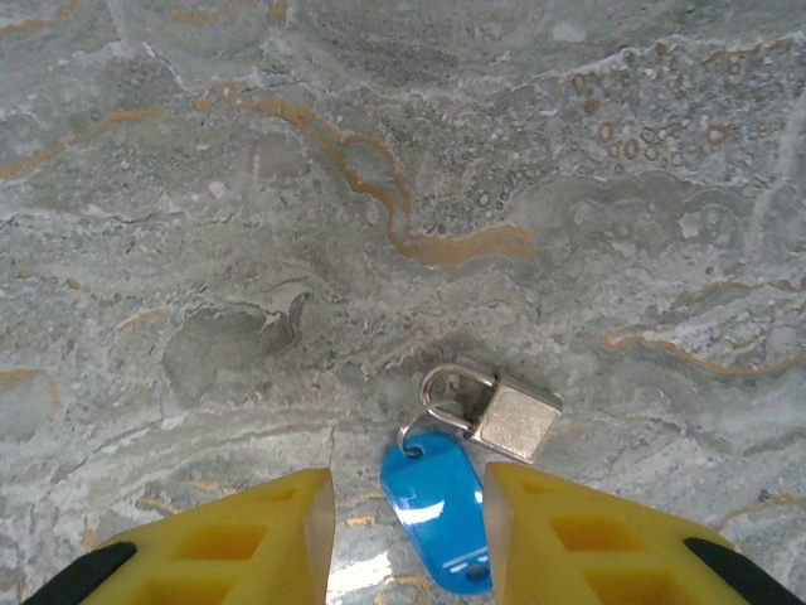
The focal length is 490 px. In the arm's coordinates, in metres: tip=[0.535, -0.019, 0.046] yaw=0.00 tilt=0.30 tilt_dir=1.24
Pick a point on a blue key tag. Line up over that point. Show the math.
Blue key tag: pixel (437, 511)
Spot straight below the gripper: (398, 434)
Offset right in the image ≈ 0.009 m
Offset up in the image ≈ -0.020 m
Image right, in the arm's axes = (cos(yaw), sin(yaw)) = (cos(0.00), sin(0.00)) = (1.000, 0.000)
Image up, in the arm's axes = (-sin(yaw), cos(yaw)) = (0.000, 1.000)
Move = offset right · image right + offset up · image up = 0.009 · (1.000, 0.000) + (-0.020) · (0.000, 1.000) = (0.009, -0.020) m
New position = tip + move = (0.535, -0.019) + (0.009, -0.020) = (0.544, -0.039) m
Distance to move = √(0.009² + (-0.020)²) = 0.022 m
Lined up before moving (within 0.02 m)? 0.022 ≥ 0.02, so no
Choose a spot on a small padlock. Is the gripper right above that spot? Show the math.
Small padlock: pixel (510, 416)
Spot straight below the gripper: (398, 434)
Offset right in the image ≈ 0.028 m
Offset up in the image ≈ 0.003 m
Image right, in the arm's axes = (cos(yaw), sin(yaw)) = (cos(0.00), sin(0.00)) = (1.000, 0.000)
Image up, in the arm's axes = (-sin(yaw), cos(yaw)) = (0.000, 1.000)
Move = offset right · image right + offset up · image up = 0.028 · (1.000, 0.000) + 0.003 · (0.000, 1.000) = (0.028, 0.003) m
New position = tip + move = (0.535, -0.019) + (0.028, 0.003) = (0.563, -0.016) m
Distance to move = √(0.028² + 0.003²) = 0.028 m
Lined up (within 0.02 m)? 0.028 ≥ 0.02, so no
